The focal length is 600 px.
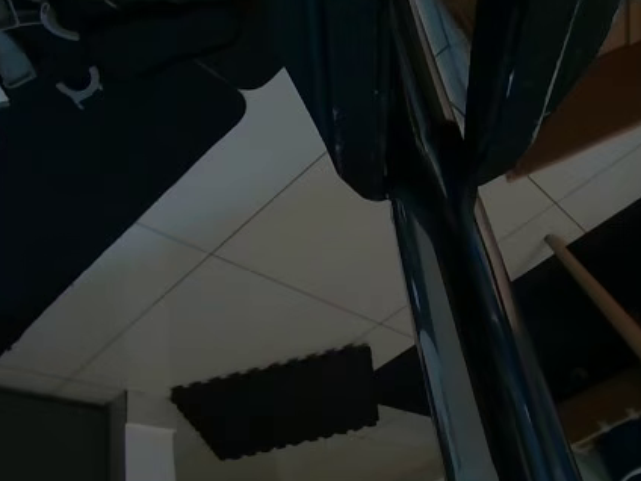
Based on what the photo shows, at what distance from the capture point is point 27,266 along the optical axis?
3.295ft

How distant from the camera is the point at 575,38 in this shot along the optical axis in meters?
0.069

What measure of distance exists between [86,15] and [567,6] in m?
0.756

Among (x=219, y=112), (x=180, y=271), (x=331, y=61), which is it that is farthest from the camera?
(x=180, y=271)

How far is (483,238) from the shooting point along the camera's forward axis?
0.291ft

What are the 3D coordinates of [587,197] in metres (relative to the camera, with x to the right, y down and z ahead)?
(0.553, -0.090, 1.204)

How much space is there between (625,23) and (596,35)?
964mm

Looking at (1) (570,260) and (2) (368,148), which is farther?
(1) (570,260)

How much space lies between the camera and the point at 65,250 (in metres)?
0.999

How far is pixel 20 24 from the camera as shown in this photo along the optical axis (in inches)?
27.66

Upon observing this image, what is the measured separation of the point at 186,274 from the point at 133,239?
0.133 metres

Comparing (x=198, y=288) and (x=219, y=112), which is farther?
(x=198, y=288)

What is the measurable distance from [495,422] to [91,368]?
51.90 inches

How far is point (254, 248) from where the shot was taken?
43.44 inches

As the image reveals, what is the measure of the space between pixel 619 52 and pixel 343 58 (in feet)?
3.298

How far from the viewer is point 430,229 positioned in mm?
92

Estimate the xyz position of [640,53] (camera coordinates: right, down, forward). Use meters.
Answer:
(0.499, -0.293, 0.902)

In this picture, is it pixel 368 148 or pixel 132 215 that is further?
pixel 132 215

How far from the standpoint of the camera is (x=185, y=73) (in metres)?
0.809

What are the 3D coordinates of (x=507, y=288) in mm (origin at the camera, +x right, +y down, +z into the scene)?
(27, 7, 86)

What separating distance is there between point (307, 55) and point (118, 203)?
0.931 m

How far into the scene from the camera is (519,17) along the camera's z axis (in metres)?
0.067

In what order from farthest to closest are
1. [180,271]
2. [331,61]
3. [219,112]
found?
[180,271] > [219,112] > [331,61]
